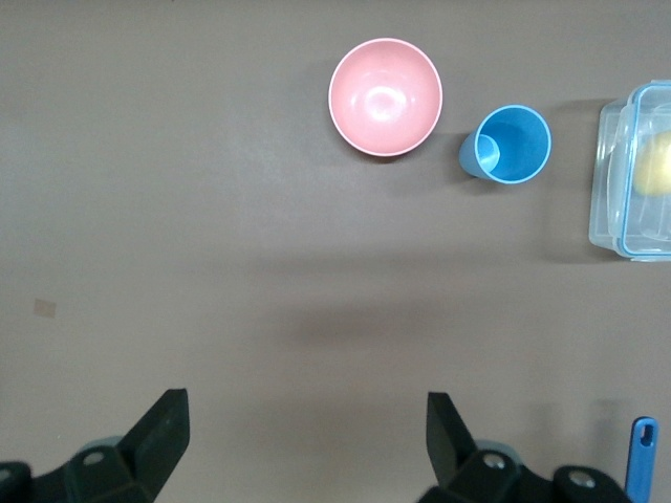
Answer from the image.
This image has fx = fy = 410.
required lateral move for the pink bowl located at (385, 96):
Right.
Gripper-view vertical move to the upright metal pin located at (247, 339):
Not in the image.
